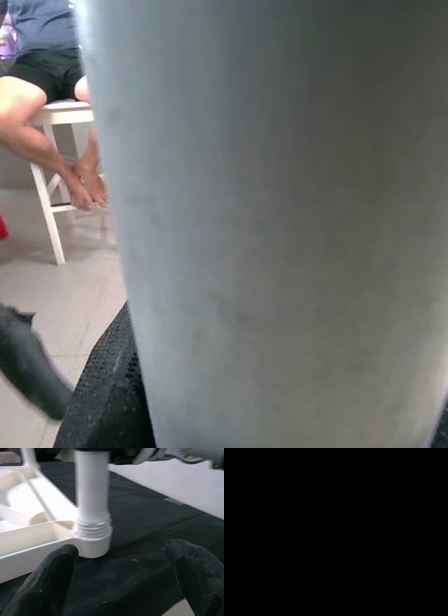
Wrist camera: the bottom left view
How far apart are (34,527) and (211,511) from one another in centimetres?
46.5

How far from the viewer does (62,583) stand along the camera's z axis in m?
0.07

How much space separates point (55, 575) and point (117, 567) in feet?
0.50

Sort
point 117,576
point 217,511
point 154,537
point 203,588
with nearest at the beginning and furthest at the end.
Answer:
point 203,588, point 117,576, point 154,537, point 217,511

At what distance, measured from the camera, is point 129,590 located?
0.595 ft

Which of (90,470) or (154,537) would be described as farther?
(154,537)

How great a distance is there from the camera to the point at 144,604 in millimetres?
182

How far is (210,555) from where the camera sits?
0.231 ft

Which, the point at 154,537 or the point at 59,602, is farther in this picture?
the point at 154,537

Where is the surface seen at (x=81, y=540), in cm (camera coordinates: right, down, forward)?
(-4.6, 1.3, 19.6)

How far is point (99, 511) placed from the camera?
0.601ft

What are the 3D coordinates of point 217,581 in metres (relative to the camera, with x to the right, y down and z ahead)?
(0.042, 0.021, 0.058)

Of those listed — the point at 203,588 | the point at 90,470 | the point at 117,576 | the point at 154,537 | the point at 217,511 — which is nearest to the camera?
the point at 203,588

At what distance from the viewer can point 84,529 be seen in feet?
0.62

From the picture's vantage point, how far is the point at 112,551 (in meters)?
0.24

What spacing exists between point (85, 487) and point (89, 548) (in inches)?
3.39

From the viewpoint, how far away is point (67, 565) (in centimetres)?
7.9

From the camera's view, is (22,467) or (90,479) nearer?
(90,479)

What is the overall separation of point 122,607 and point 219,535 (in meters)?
0.27

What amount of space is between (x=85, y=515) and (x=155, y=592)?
138 millimetres

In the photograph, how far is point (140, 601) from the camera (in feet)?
0.59

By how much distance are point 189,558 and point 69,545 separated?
0.07 m

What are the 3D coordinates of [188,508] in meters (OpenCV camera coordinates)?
(0.222, -0.069, 0.424)
